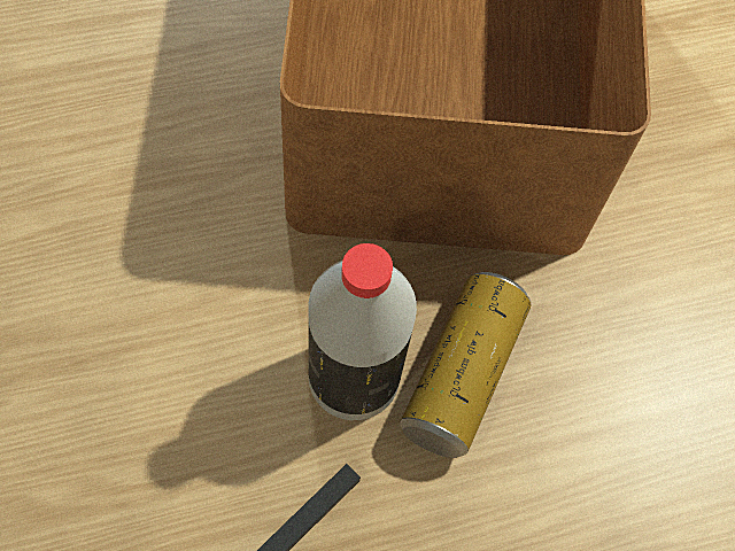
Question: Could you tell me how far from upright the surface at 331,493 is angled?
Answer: approximately 89 deg

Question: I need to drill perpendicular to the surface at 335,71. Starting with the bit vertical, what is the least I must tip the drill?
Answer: approximately 0 deg

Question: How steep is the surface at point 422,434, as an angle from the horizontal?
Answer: approximately 89 deg

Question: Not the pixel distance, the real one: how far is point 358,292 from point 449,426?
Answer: approximately 16.0 centimetres

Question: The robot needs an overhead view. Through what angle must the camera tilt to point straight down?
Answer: approximately 25 deg

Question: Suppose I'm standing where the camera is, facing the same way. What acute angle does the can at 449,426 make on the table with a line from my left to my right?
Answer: approximately 65 deg

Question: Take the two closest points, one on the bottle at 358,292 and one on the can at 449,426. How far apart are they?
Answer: approximately 1.3 centimetres

